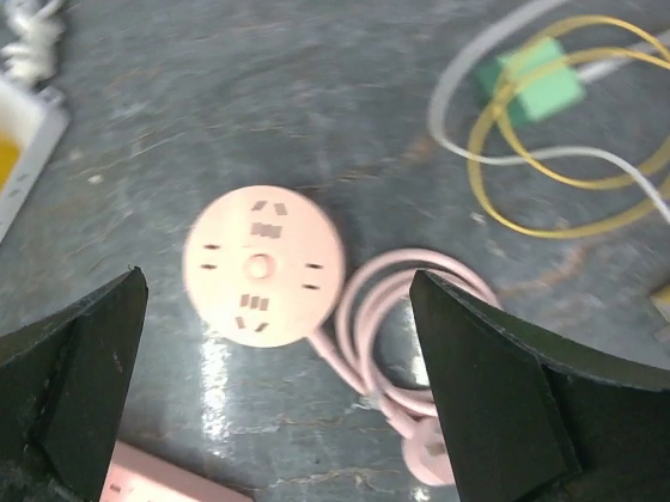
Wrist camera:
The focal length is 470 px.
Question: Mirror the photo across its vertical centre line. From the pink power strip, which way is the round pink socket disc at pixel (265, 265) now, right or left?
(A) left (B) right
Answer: A

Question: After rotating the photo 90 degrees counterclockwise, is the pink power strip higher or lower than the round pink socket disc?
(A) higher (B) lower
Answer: B

